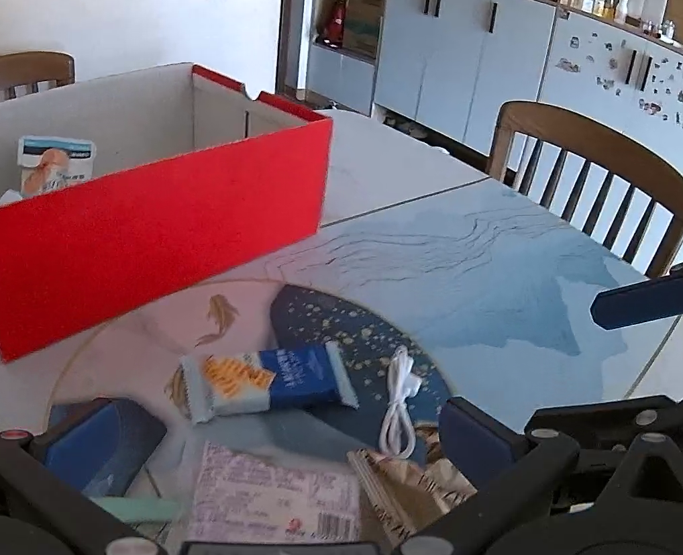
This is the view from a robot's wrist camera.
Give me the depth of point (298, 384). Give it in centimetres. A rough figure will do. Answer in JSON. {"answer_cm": 28}
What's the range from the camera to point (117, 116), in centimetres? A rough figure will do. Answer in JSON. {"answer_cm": 44}
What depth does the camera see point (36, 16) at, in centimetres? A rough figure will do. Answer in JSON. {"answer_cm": 87}
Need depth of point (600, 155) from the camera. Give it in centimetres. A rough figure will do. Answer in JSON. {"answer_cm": 88}
